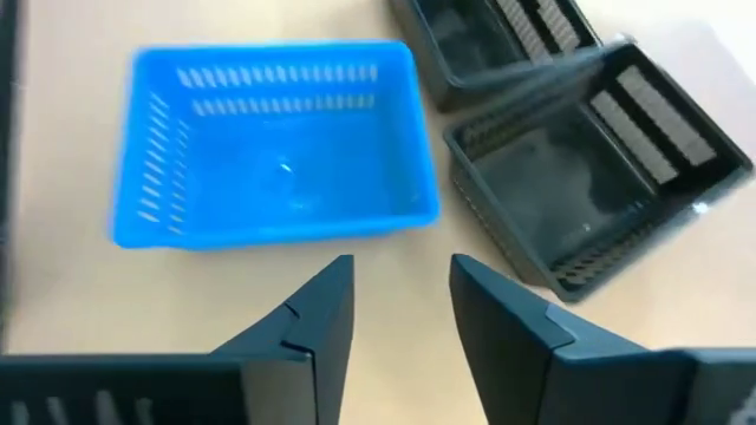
If the black basket located at (594,158) were pushed to the left in the image, would it end up nearer the photo's centre?

yes

Which way, left or right, is the wrong direction to pan the camera to centre the black basket located at (594,158)?

left

